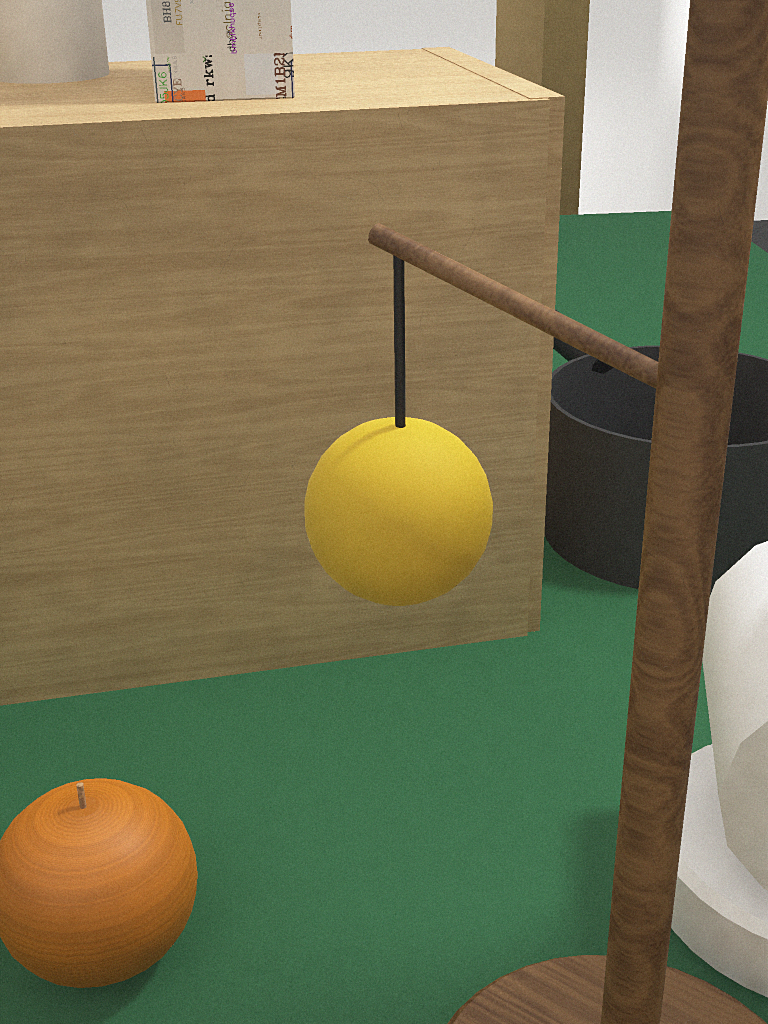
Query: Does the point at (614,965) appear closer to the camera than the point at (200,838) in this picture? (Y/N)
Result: Y
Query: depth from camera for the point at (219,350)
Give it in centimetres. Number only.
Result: 58.7
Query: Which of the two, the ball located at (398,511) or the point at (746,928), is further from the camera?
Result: point at (746,928)
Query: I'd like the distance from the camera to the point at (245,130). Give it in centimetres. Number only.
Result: 54.6
